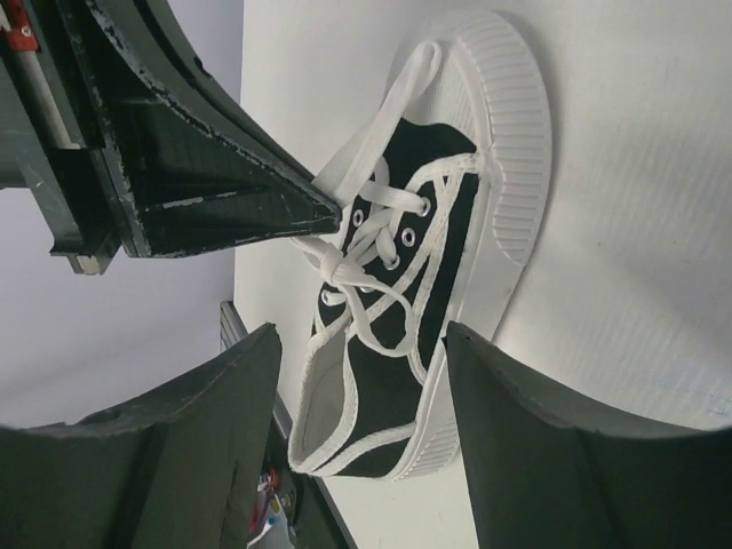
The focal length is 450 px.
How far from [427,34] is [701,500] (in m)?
0.197

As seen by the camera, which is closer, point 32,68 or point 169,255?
point 32,68

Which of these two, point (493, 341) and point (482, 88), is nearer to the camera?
point (482, 88)

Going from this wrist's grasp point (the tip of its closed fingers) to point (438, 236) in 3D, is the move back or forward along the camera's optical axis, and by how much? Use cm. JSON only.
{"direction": "forward", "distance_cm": 3.9}

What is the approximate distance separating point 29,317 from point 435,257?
28.46 inches

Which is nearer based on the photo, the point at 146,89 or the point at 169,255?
the point at 146,89

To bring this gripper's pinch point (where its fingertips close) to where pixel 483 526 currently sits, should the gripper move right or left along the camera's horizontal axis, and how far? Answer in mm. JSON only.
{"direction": "right", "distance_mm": 28}

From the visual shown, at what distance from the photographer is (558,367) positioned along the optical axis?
19.1cm

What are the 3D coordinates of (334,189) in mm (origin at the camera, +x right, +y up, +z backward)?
(-14, 38, -189)

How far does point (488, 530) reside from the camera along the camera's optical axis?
9.9cm

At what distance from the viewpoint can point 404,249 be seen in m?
0.205

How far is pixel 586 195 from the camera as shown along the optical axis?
6.83 inches

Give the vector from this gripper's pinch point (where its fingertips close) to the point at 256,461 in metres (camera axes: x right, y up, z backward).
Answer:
(-0.028, -0.030, 0.033)

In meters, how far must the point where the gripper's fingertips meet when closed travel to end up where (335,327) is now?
0.075

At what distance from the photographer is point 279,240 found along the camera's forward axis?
507 millimetres

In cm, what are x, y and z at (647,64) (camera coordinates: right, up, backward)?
(9.5, 7.3, -15.0)

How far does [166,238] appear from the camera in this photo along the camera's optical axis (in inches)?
6.91

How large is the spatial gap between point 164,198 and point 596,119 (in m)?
0.166

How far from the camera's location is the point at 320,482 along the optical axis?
1.492ft

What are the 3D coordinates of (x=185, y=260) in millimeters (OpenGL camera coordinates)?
(-306, 34, -750)

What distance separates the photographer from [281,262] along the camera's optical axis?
1.656ft

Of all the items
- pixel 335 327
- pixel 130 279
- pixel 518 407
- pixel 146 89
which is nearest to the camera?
pixel 518 407

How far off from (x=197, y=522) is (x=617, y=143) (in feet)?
0.569

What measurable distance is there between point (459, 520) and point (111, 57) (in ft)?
0.912

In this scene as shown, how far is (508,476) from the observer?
8.5 centimetres

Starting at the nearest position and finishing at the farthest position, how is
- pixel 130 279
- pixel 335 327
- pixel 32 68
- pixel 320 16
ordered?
pixel 32 68
pixel 335 327
pixel 320 16
pixel 130 279

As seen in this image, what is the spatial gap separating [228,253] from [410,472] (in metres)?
0.623
